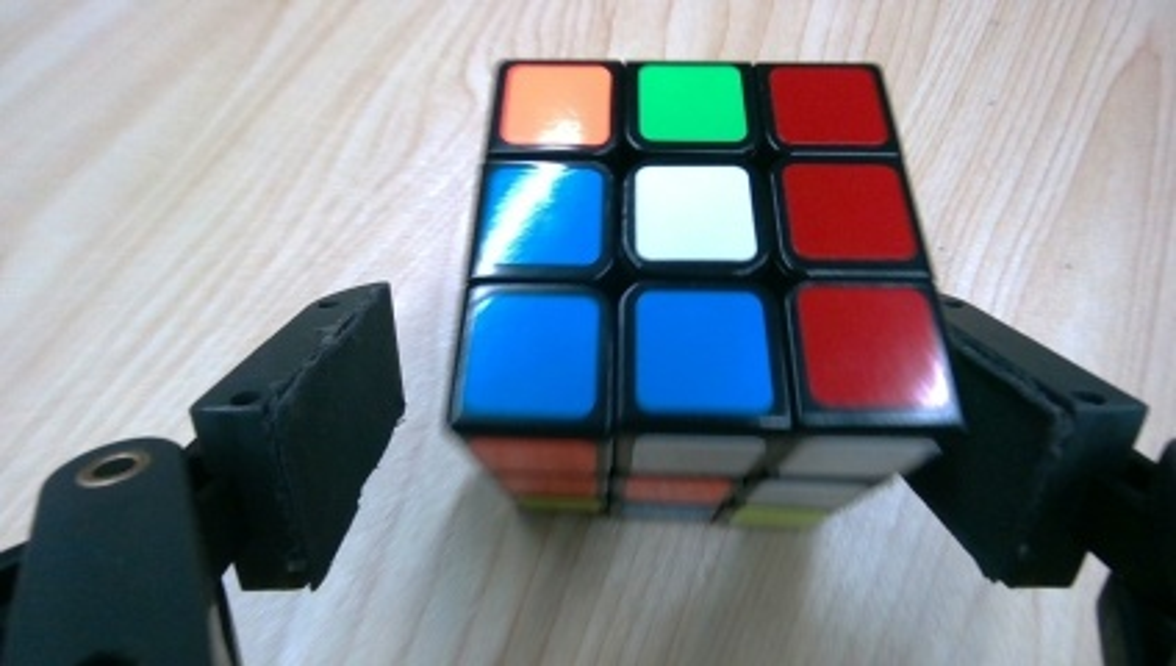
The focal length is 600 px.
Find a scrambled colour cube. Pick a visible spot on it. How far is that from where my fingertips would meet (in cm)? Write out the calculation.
Where the fingertips would meet: pixel (641, 344), depth ~ 11.2 cm
Scrambled colour cube: pixel (694, 237), depth ~ 7.3 cm
Ahead = object depth - fingertip depth = 7.3 - 11.2 = -3.9 cm
Right of the fingertips ~ 0.3 cm
Down from the fingertips ~ -1.4 cm
Total distance = sqrt(ahead**2 + right**2 + down**2) = sqrt((-3.9)**2 + 0.3**2 + (-1.4)**2) = 4.2 cm
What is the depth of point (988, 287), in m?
0.135
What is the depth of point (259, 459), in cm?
6.6
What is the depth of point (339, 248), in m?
0.144
